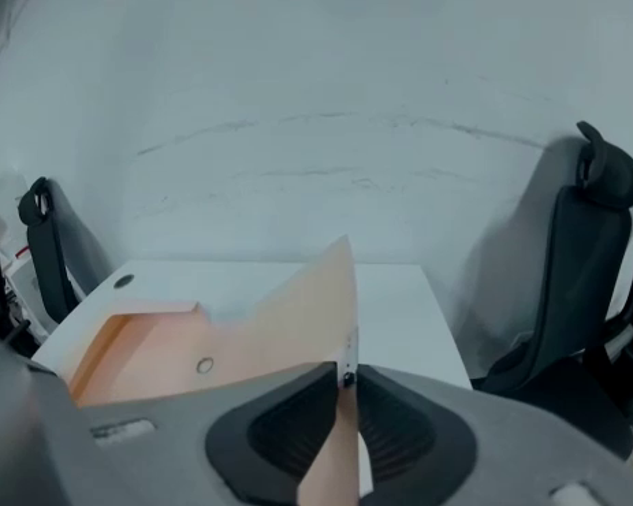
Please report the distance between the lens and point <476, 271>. 45.5 cm
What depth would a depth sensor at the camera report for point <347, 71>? 29.8 cm
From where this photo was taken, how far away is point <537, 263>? 40.4 cm
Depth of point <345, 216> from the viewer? 44.0 cm
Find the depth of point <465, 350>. 62.7 cm
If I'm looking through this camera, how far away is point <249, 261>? 52.7 cm
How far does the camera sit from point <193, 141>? 40.0 cm
